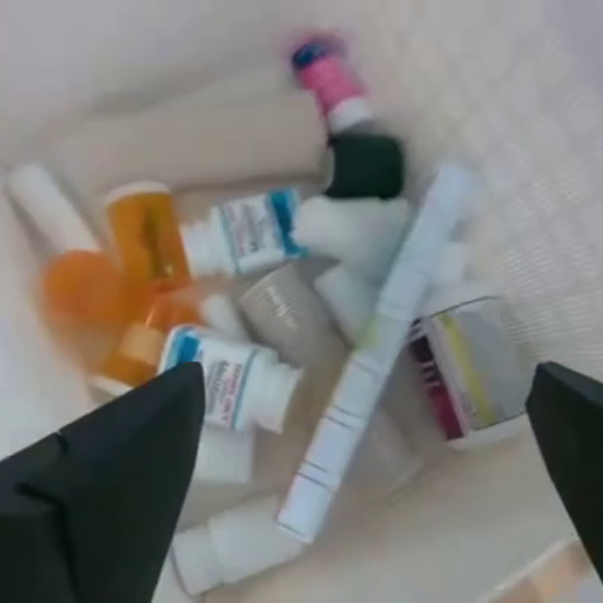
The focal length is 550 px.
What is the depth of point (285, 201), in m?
0.368
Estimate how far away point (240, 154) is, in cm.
37.3
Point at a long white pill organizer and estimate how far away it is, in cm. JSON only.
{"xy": [355, 396], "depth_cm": 32.7}
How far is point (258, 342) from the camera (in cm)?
37.5
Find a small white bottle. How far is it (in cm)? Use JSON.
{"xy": [252, 384], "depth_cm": 31.2}
